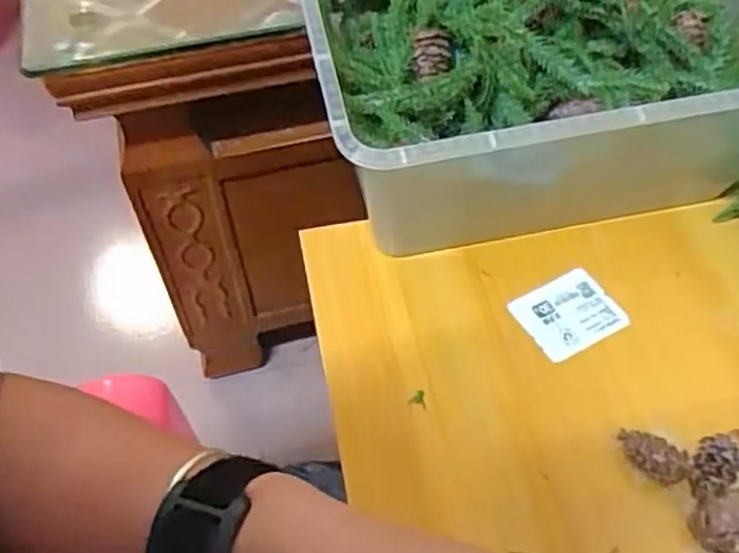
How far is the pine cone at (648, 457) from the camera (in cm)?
38.2
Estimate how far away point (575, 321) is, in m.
0.449
